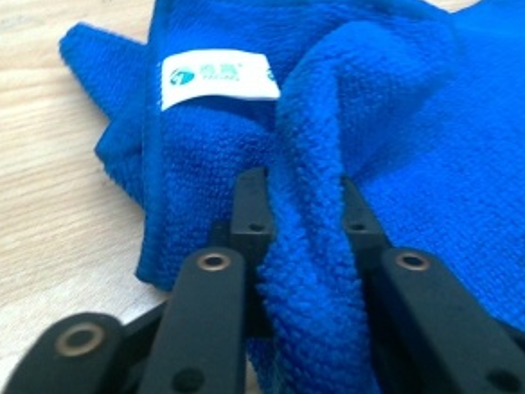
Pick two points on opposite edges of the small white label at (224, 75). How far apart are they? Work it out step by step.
Real span ≈ 3.2 cm
Edge pixels: (160, 81), (269, 72)
Apparent span = √((269 − 160)² + (81 − 72)²) = 109 px
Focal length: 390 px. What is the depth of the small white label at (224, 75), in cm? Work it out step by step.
Depth = focal length × real span / apparent span = 390 × 3.2 / 109 = 11.4 cm
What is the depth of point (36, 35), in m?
0.167
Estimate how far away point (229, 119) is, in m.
0.106
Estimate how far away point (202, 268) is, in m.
0.068
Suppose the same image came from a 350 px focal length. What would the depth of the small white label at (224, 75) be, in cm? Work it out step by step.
Depth = focal length × real span / apparent span = 350 × 3.2 / 109 = 10.3 cm
